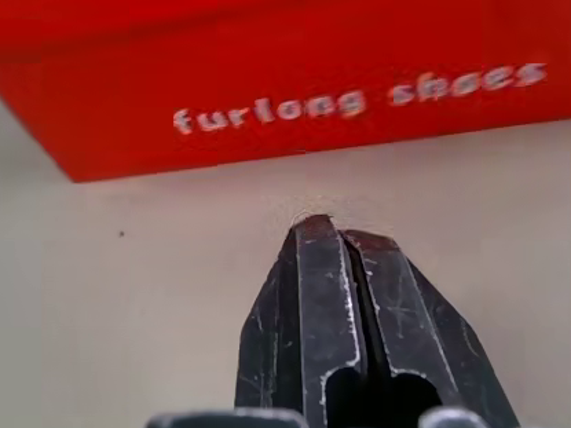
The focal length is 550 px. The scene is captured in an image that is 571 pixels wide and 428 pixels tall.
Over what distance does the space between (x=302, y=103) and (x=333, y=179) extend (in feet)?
0.08

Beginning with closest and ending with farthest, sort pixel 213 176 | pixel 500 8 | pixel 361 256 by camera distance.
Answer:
pixel 361 256 → pixel 500 8 → pixel 213 176

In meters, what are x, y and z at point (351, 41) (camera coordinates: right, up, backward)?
(0.017, 0.044, -0.139)

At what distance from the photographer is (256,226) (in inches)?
6.00

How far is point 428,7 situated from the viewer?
12.9 centimetres

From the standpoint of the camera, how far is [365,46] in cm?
14.0

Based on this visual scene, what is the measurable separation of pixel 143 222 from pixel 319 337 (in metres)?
0.12

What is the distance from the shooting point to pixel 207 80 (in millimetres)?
153

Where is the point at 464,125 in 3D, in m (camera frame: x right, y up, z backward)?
(0.053, 0.026, -0.160)

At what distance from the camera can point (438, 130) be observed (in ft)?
0.53

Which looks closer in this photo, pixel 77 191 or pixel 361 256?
pixel 361 256

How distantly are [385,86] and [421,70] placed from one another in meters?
0.01

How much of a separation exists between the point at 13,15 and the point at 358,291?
0.12 meters

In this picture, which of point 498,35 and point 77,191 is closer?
point 498,35

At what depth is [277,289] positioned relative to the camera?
7.6cm

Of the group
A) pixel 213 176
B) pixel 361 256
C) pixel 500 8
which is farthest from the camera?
pixel 213 176

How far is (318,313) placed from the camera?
0.220 ft

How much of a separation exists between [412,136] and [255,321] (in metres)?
0.10

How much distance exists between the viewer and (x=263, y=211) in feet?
0.50

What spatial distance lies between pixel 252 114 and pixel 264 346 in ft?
0.34

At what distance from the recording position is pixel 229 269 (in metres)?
0.15

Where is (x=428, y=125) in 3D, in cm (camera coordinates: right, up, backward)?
(4.3, 2.6, -16.0)
